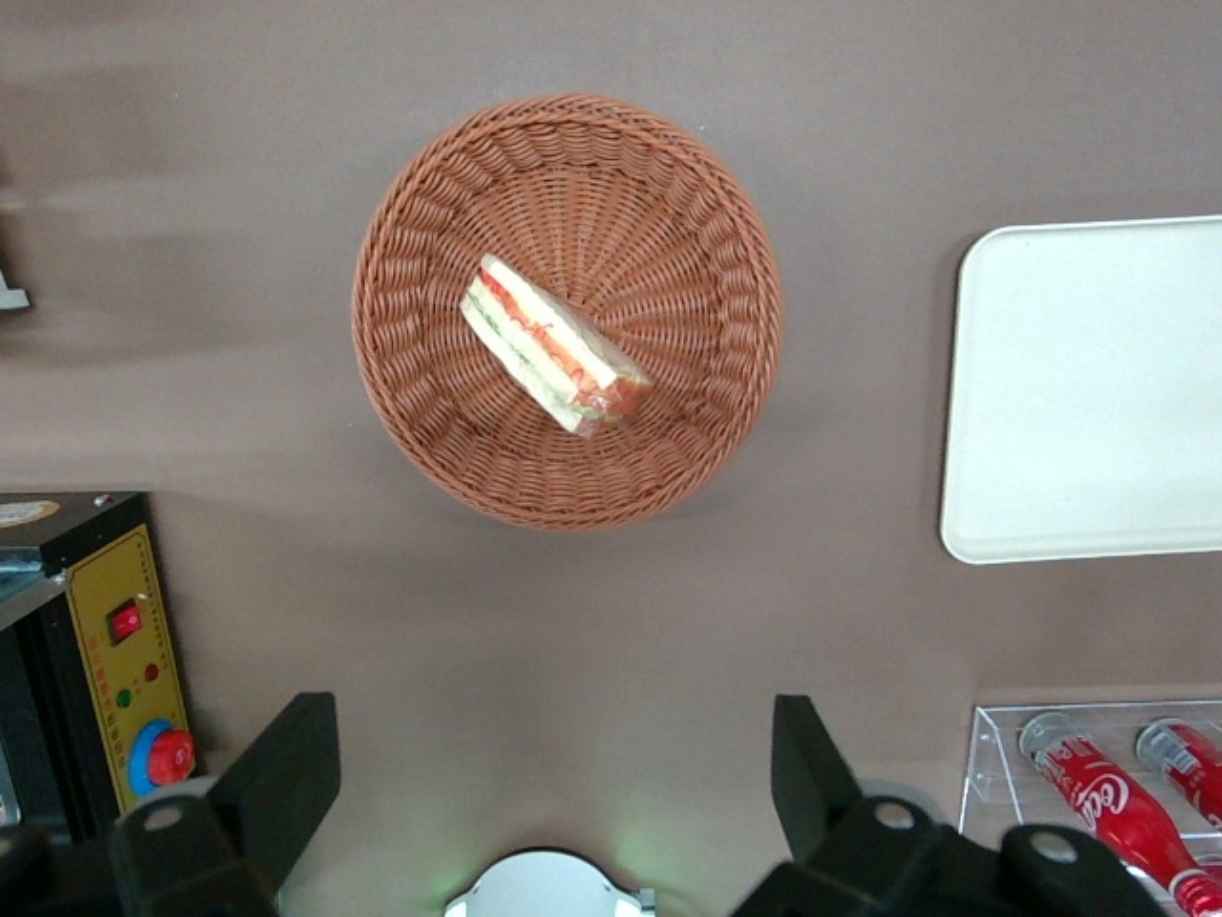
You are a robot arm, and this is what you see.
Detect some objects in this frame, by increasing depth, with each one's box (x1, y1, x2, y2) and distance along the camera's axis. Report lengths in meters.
1. wrapped sandwich: [460, 254, 653, 436]; 0.457 m
2. black yellow machine: [0, 493, 195, 842]; 0.515 m
3. brown wicker basket: [353, 96, 781, 531]; 0.518 m
4. red Coca-Cola bottle: [1020, 713, 1222, 917]; 0.567 m
5. white rectangular tray: [941, 216, 1222, 564]; 0.581 m
6. clear plastic bin: [959, 701, 1222, 913]; 0.681 m

